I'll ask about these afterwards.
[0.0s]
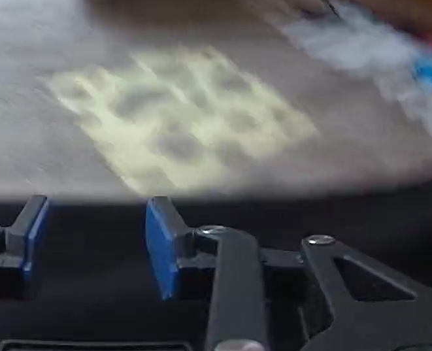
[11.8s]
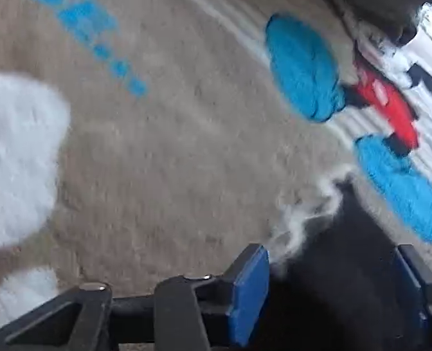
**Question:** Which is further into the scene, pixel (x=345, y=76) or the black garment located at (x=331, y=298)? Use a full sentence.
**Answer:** Comparing how far pixel (x=345, y=76) and the black garment located at (x=331, y=298) are from the camera, the farther is pixel (x=345, y=76).

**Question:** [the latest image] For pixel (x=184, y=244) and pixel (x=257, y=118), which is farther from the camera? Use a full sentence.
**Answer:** Between pixel (x=184, y=244) and pixel (x=257, y=118), the greater distance from the camera belongs to pixel (x=257, y=118).

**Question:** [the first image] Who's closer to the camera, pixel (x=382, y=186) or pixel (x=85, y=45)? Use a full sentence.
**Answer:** Between pixel (x=382, y=186) and pixel (x=85, y=45), the one more in the foreground is pixel (x=382, y=186).

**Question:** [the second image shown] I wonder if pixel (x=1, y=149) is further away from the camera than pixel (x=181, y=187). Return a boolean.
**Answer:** False

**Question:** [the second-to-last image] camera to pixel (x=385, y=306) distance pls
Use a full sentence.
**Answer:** The photo places pixel (x=385, y=306) at a depth of 3.0 inches.

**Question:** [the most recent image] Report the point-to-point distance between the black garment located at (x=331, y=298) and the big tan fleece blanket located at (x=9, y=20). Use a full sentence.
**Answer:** Measured in 3D, the distance from the black garment located at (x=331, y=298) to the big tan fleece blanket located at (x=9, y=20) is 7.5 inches.

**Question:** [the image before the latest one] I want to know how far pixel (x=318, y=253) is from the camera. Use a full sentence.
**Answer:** The estimated depth of pixel (x=318, y=253) from the camera is 3.9 inches.

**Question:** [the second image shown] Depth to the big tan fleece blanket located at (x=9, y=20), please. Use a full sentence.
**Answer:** The distance from the camera to the big tan fleece blanket located at (x=9, y=20) is 7.6 inches.

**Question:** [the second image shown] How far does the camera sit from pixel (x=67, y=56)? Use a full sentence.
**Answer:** Pixel (x=67, y=56) appears at a camera distance of 8.1 inches.

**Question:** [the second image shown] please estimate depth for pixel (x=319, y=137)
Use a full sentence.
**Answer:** In camera coordinates, pixel (x=319, y=137) has a depth of 11.6 inches.

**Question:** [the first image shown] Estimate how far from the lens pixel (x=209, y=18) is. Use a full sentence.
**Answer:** The depth of pixel (x=209, y=18) is 16.6 inches.

